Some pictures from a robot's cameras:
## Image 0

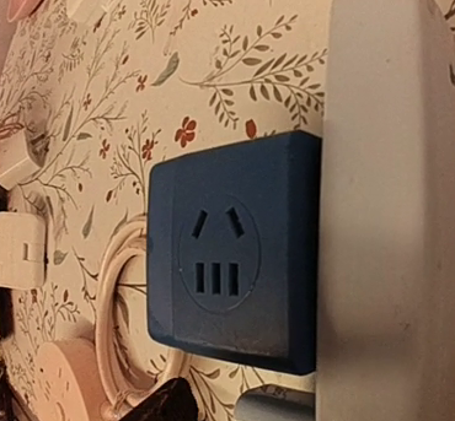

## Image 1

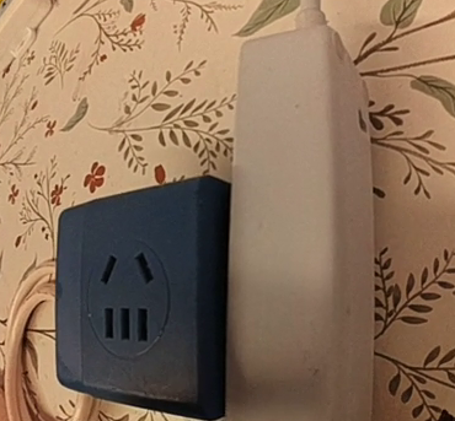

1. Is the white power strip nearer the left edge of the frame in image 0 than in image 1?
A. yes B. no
B
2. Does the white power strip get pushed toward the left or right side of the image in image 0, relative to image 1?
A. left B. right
B
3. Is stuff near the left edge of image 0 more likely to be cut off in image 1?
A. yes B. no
A
